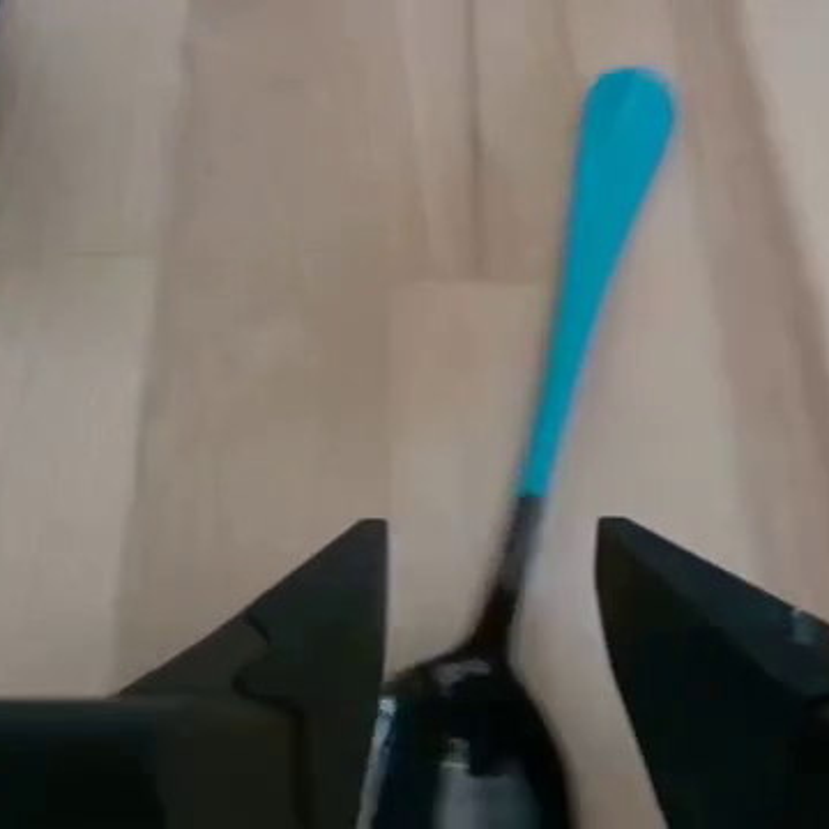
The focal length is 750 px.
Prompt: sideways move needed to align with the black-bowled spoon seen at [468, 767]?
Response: Left by 0.3 cm

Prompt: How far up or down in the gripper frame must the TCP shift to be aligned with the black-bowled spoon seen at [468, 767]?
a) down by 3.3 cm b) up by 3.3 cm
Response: a

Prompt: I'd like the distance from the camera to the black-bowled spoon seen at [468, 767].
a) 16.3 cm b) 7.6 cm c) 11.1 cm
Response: c

